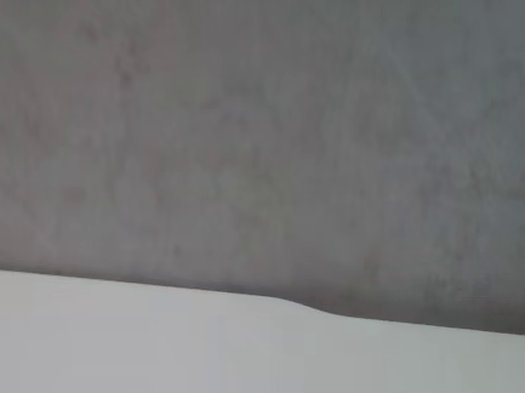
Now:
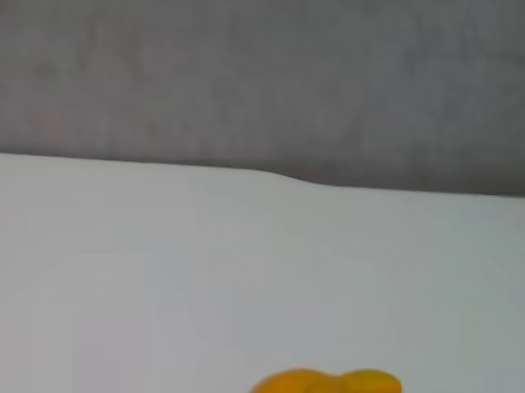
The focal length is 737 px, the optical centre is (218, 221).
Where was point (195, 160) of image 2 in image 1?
[214, 283]
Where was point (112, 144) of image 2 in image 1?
[134, 265]
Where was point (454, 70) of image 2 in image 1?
[465, 207]
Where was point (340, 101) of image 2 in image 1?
[355, 231]
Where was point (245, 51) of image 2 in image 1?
[266, 182]
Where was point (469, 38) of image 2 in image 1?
[480, 177]
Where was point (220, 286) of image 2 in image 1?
out of view
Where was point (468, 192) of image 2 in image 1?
[481, 323]
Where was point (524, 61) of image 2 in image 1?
out of view
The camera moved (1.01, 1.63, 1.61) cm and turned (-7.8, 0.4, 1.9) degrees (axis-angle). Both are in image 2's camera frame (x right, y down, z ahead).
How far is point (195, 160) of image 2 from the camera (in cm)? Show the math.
In image 1: (214, 283)
Lens distortion: small
Without the rotation = (214, 283) rotated by (7.8, -0.4, -1.9) degrees = (209, 183)
Shift in y = 183 - 160 = 23 px
Pixels from centre = 183 - 221 = -38 px
Depth = (focal length * move down - pixels from centre * move ahead) / shift = (737 * 1.63 - (-38) * 1.61) / 23 = (1201.31 - (-61.18)) / 23 = 1262.49 / 23 = 54.9 cm
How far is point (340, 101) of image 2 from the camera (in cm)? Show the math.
In image 1: (355, 231)
Lens distortion: small
Without the rotation = (355, 231) rotated by (7.8, -0.4, -1.9) degrees = (349, 126)
Shift in y = 126 - 101 = 25 px
Pixels from centre = 126 - 221 = -95 px
Depth = (focal length * move down - pixels from centre * move ahead) / shift = (737 * 1.63 - (-95) * 1.61) / 25 = (1201.31 - (-152.95)) / 25 = 1354.26 / 25 = 54.2 cm
